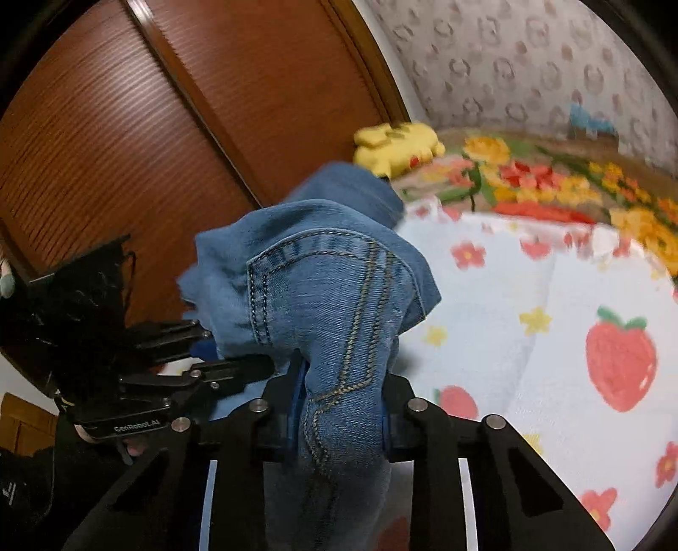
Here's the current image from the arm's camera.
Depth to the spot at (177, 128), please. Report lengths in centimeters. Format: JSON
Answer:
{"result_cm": 49.2}
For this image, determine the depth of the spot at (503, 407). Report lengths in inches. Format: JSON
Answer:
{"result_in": 6.3}
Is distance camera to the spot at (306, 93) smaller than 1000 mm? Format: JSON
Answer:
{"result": true}
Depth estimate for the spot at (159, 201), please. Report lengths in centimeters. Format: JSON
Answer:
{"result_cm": 53.2}
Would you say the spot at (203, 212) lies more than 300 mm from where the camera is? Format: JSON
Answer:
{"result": true}
